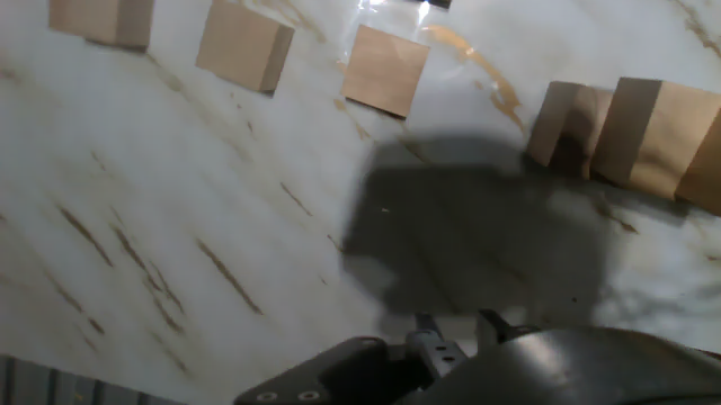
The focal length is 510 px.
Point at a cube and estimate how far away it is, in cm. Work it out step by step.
Pixel: (386, 62)
Opposite edges: (372, 105), (395, 36)
Apparent size = sqrt((395 - 372)**2 + (105 - 36)**2) = 73 px
Actual size ~ 4.9 cm
Depth = focal length * actual size / apparent size = 510 * 4.9 / 73 = 34.2 cm
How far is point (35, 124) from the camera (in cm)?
42.8
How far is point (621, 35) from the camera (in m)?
0.375
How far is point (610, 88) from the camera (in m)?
0.386
